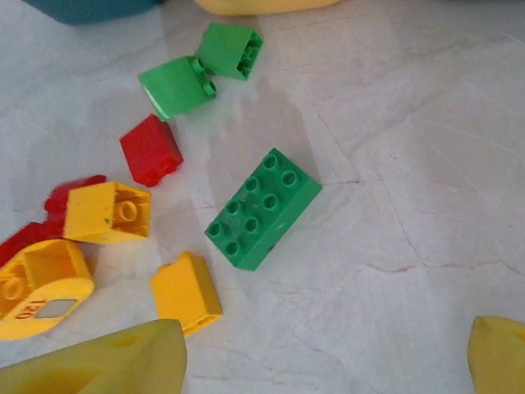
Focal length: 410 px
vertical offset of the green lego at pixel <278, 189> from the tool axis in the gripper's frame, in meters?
down: 0.028 m

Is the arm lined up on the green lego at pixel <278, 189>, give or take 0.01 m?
nope

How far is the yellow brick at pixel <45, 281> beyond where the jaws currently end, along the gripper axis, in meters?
around 0.123 m

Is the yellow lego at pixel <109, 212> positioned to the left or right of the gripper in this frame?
left

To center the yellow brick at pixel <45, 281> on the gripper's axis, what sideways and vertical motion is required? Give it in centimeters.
left: 16.6 cm, down: 8.7 cm

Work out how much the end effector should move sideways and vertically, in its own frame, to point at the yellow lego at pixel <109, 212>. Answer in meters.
left: 0.128 m, down: 0.050 m

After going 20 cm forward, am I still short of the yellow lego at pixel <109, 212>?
nope

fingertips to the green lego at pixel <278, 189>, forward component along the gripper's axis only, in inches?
around 5.1 in

